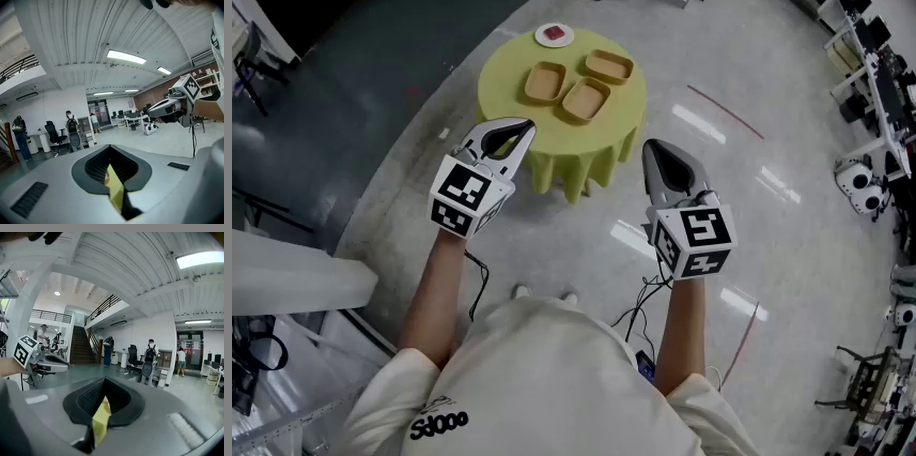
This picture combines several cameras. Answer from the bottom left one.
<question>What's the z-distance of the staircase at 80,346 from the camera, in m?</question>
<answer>~3.650 m</answer>
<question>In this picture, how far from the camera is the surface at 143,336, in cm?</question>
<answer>~280.6 cm</answer>
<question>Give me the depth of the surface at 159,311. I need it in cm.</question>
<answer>~229.2 cm</answer>
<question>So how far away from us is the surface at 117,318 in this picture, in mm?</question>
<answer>~3527 mm</answer>
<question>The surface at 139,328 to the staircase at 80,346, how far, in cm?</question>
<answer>~333.1 cm</answer>
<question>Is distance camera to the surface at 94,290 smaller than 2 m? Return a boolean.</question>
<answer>false</answer>
